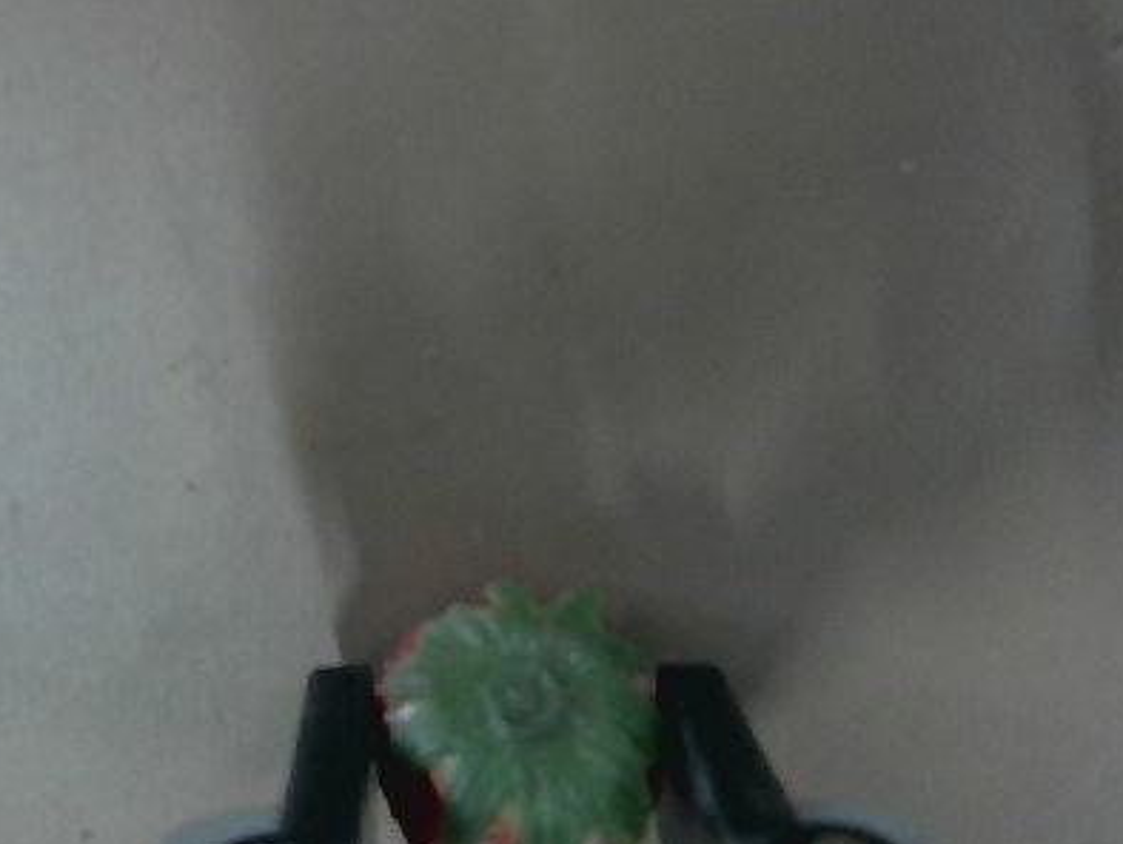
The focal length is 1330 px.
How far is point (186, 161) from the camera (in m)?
0.14
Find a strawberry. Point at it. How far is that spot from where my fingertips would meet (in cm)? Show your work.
Where the fingertips would meet: at (515, 748), depth ≈ 16.0 cm
Strawberry: at (520, 717), depth ≈ 13.6 cm
Ahead = object depth - fingertip depth = 13.6 - 16.0 = -2.4 cm
Right of the fingertips ≈ -0.1 cm
Down from the fingertips ≈ -1.2 cm
Total distance = sqrt(ahead^2 + right^2 + down^2) = sqrt((-2.4)^2 + (-0.1)^2 + (-1.2)^2) = 2.7 cm
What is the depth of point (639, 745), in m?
0.14
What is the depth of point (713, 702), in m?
0.15
